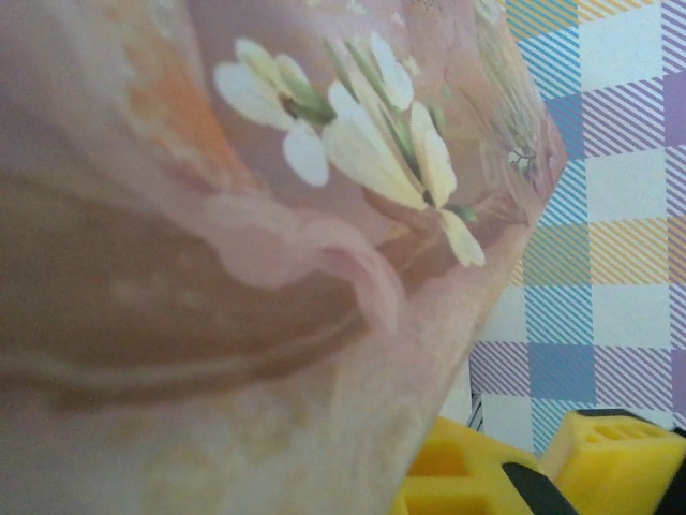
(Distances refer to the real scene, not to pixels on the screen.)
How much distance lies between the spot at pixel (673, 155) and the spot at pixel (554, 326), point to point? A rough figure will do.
27 cm

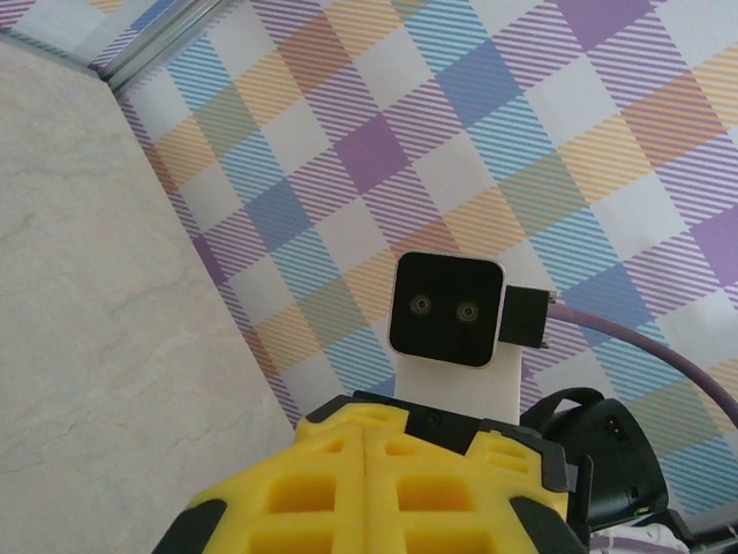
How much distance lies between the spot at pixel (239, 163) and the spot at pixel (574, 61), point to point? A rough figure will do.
51 cm

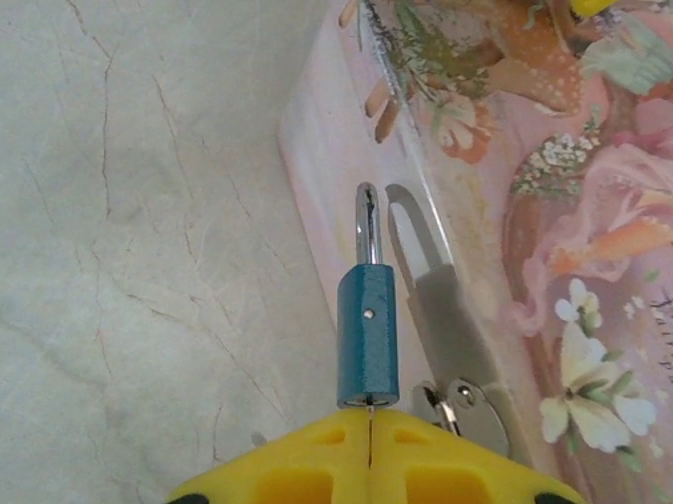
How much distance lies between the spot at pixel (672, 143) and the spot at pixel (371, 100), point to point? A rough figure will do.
9 cm

